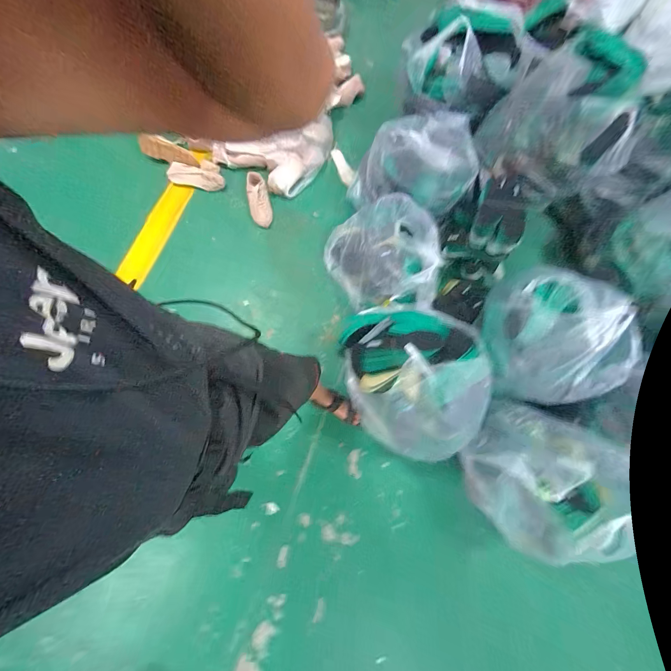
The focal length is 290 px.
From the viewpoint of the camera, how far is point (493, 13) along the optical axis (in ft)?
3.88

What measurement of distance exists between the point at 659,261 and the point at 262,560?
190.6cm

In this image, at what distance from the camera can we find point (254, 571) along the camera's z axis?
1.05m

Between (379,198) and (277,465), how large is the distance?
3.813 ft

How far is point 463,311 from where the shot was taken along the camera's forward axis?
1.19m

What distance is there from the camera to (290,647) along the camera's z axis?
1000mm

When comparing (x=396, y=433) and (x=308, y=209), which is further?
(x=308, y=209)

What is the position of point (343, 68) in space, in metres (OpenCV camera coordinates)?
(0.048, -1.516, 1.647)

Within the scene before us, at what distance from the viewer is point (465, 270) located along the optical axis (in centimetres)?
129.7

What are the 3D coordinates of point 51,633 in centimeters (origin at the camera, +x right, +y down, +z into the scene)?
(-94.2, 98.7, 96.2)

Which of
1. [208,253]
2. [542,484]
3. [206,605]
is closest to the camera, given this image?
[542,484]

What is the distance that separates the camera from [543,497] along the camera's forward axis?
90.0 centimetres

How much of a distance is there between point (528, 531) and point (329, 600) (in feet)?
2.39

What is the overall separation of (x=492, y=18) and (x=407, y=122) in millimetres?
477

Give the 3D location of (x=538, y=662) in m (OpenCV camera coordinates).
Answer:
(0.736, 1.184, 1.051)

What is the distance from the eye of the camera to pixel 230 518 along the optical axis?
110.8cm

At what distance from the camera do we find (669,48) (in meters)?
1.18

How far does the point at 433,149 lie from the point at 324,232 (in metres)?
0.58

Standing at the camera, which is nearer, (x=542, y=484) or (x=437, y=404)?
(x=437, y=404)

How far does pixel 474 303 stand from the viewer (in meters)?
1.18

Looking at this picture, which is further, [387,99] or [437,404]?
[387,99]

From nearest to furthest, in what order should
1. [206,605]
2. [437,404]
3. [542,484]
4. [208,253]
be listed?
[437,404] → [542,484] → [206,605] → [208,253]

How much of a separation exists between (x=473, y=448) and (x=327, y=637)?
889mm
